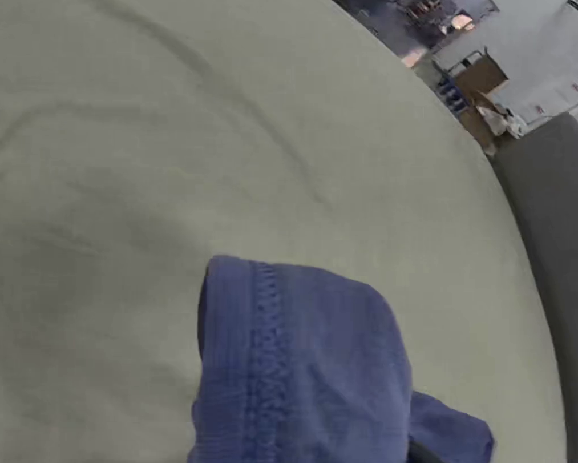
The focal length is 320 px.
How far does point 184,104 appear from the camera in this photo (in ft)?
1.009

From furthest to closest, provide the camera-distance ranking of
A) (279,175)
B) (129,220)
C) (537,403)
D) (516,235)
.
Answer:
1. (516,235)
2. (537,403)
3. (279,175)
4. (129,220)

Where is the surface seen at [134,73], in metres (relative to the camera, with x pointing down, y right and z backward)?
(-0.164, -0.156, -0.287)

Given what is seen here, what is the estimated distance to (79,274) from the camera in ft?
0.592

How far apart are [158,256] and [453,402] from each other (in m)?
0.388

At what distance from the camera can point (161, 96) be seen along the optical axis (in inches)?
11.56

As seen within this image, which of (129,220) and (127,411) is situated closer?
(127,411)

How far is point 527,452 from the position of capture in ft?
1.403

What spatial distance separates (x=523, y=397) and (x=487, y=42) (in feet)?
26.198

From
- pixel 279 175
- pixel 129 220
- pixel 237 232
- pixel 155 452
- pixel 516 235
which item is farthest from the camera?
pixel 516 235

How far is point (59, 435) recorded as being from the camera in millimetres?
127

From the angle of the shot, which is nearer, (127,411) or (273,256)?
(127,411)

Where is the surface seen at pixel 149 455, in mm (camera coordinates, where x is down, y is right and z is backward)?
(129, -87, -150)

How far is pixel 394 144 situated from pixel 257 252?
0.443 m

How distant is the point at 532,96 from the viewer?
6.254 metres

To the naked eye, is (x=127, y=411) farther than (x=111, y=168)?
No

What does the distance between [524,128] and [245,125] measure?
5.529 m

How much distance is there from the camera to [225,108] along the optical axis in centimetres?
34.2

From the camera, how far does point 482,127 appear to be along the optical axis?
403.4cm

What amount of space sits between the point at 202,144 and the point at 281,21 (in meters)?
0.459

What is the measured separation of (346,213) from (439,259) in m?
0.218

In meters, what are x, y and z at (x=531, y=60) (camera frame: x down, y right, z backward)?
(-4.305, 5.503, -5.607)

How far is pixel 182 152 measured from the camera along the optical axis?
278 mm
